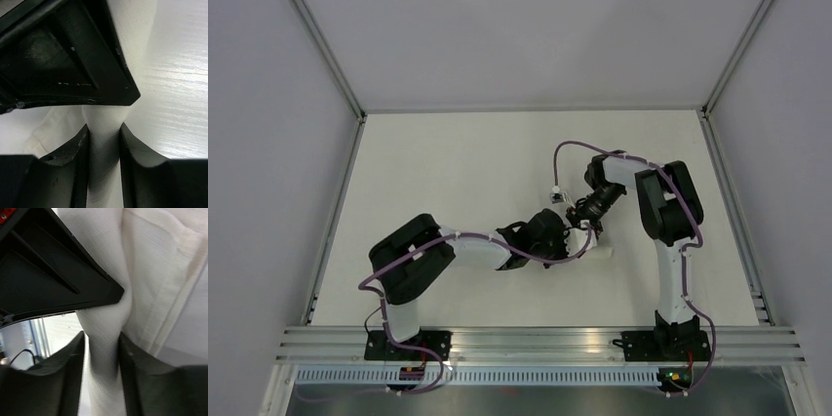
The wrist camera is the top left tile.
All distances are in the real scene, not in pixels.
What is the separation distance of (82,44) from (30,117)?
12.0 centimetres

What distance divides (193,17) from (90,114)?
0.12 metres

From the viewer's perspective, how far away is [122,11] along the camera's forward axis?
0.370ft

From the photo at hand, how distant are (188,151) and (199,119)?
2.9 centimetres

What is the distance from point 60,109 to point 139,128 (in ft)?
0.25

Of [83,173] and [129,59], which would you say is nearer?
[83,173]

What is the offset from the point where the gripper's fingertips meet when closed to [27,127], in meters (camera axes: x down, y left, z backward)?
(0.005, 0.078, -0.024)

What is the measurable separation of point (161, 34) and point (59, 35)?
4.01 inches

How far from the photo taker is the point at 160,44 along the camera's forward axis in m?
0.14

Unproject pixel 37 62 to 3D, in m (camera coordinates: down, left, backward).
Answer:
(-0.018, 0.029, -0.074)

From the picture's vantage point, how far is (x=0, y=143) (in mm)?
180

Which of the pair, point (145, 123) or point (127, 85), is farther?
point (145, 123)

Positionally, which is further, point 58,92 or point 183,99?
point 183,99

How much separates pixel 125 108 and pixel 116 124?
1.7cm

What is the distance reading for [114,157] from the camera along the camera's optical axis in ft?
0.44

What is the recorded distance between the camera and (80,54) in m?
0.08

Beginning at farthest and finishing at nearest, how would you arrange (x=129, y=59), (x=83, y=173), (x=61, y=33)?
(x=129, y=59) > (x=83, y=173) > (x=61, y=33)

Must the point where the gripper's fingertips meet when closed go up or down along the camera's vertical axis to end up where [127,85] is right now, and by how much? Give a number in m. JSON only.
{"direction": "up", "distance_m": 0.031}

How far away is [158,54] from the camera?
5.67 inches

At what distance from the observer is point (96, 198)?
0.14 metres

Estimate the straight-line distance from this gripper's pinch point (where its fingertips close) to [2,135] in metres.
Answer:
0.11

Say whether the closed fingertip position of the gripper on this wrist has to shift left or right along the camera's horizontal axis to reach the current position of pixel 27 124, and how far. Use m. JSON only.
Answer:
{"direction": "left", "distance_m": 0.077}

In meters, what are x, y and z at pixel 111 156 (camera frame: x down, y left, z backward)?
(0.041, -0.006, -0.132)

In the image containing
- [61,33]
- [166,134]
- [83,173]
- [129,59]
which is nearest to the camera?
[61,33]

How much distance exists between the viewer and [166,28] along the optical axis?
0.14 m

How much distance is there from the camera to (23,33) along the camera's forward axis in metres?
0.06

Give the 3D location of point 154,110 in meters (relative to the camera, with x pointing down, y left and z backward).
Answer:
(0.006, -0.044, -0.147)
